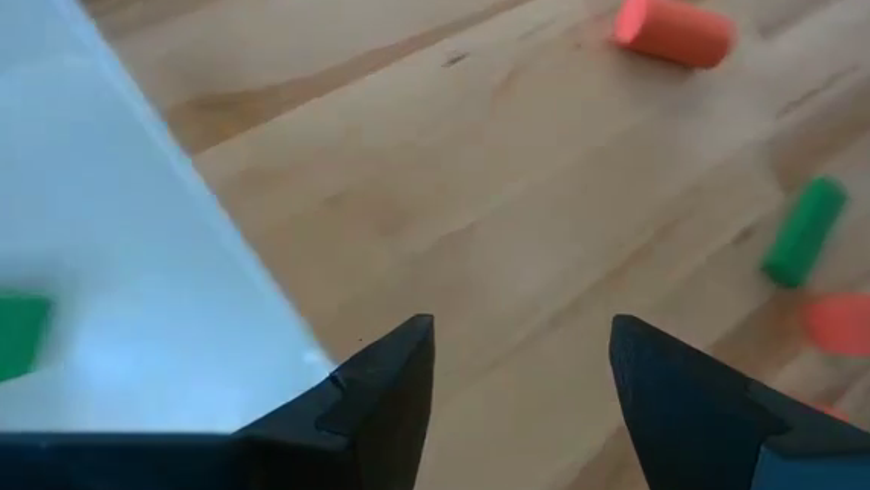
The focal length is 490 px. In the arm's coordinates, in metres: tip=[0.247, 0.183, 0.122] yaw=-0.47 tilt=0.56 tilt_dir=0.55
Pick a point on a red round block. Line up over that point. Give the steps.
Red round block: pixel (676, 31)
Going straight down, the gripper lands at: (419, 327)
Offset right in the image ≈ 0.137 m
Offset up in the image ≈ 0.164 m
Image right, in the arm's axes = (cos(yaw), sin(yaw)) = (cos(-0.47), sin(-0.47)) = (0.892, -0.453)
Image up, in the arm's axes = (-sin(yaw), cos(yaw)) = (0.453, 0.892)
Move = offset right × image right + offset up × image up = 0.137 × (0.892, -0.453) + 0.164 × (0.453, 0.892) = (0.196, 0.084) m
New position = tip + move = (0.247, 0.183) + (0.196, 0.084) = (0.443, 0.267) m
Length of the move = √(0.196² + 0.084²) = 0.213 m
Lined up already (within 0.02 m)? 0.213 ≥ 0.02, so no
